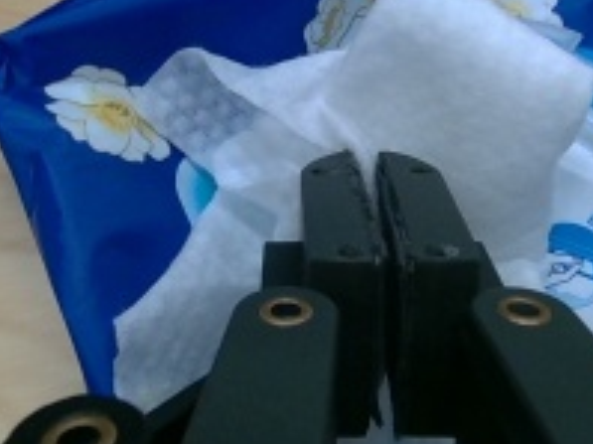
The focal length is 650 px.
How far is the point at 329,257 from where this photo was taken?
0.253 ft

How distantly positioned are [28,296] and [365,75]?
0.242 feet

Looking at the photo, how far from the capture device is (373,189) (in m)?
0.107

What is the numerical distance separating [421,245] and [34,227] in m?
0.073

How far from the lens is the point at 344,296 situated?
77mm

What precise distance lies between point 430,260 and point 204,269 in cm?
4.0

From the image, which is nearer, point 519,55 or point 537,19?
point 519,55

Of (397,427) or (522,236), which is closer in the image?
(397,427)

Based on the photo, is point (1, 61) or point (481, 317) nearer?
point (481, 317)

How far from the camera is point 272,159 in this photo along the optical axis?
0.117 m

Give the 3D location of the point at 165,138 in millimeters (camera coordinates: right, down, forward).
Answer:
(-26, -17, 128)

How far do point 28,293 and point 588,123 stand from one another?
113 millimetres

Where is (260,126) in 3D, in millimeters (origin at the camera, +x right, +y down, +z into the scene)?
(-7, -18, 121)

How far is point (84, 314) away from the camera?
10.2 cm

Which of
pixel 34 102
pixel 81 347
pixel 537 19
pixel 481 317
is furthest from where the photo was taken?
pixel 537 19

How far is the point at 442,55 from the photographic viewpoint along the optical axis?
0.351ft

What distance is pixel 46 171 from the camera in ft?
0.374

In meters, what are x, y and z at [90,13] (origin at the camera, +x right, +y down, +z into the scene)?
(-0.039, -0.039, 0.119)

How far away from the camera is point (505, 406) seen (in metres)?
0.062

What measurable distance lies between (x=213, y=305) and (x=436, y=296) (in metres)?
0.038

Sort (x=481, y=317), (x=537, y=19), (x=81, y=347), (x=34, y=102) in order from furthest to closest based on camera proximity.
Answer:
(x=537, y=19) → (x=34, y=102) → (x=81, y=347) → (x=481, y=317)

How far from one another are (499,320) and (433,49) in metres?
0.055

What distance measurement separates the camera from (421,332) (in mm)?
76
